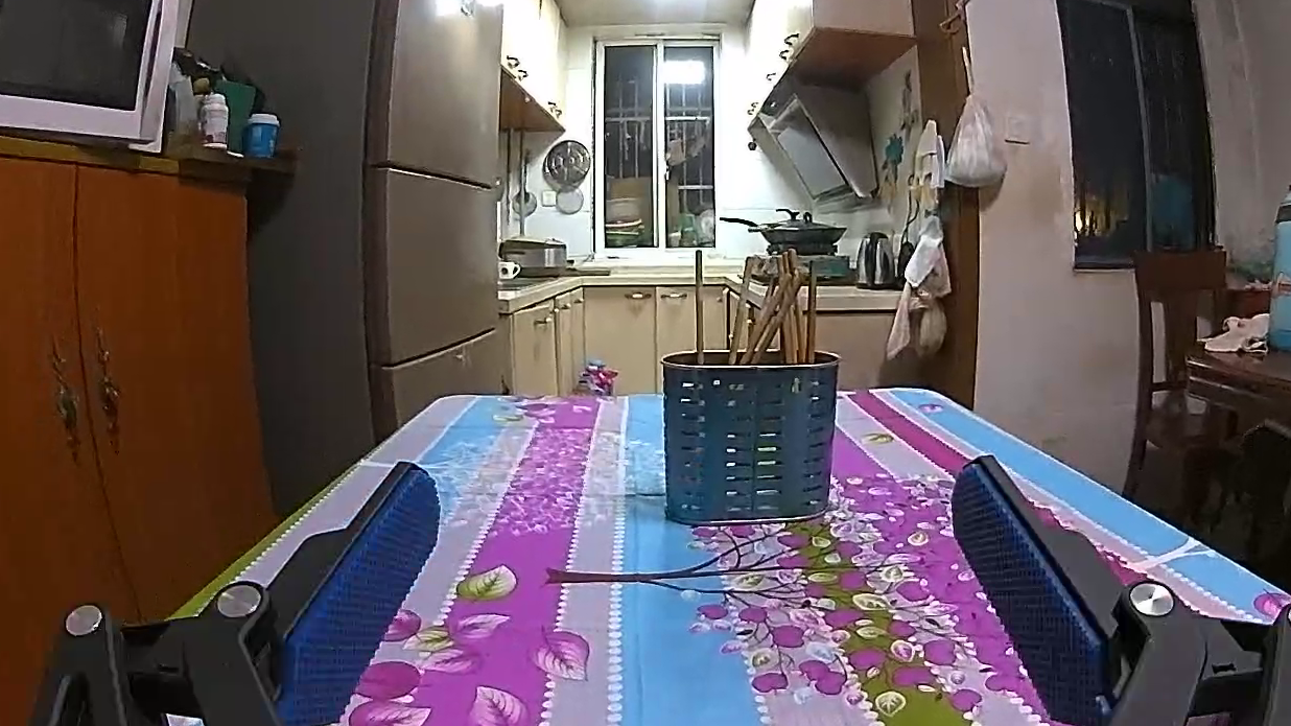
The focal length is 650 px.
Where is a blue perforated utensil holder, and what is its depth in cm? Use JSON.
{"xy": [749, 434], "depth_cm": 51.5}
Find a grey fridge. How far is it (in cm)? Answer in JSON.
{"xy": [349, 5], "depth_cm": 100.3}
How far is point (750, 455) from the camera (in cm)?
51.8
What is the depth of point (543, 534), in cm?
49.5
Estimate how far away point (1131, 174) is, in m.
1.810
